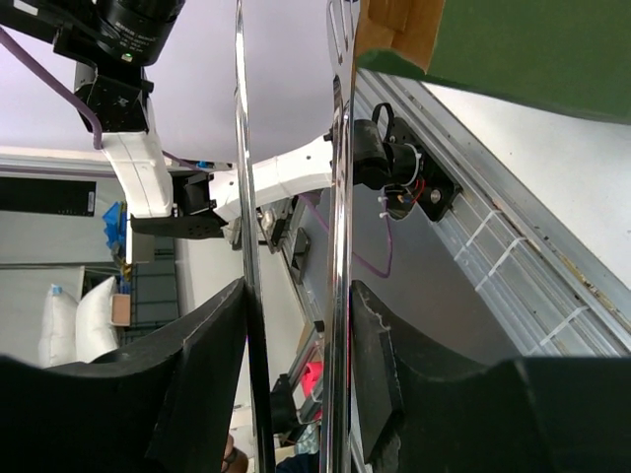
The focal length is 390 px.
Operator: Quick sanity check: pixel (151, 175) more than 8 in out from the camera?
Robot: yep
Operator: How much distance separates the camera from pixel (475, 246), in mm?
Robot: 508 mm
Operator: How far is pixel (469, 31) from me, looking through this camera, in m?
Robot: 0.180 m
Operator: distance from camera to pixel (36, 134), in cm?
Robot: 69.5 cm
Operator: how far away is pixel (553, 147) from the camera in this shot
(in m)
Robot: 0.408 m
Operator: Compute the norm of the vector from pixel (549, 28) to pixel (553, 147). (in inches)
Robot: 10.5 in
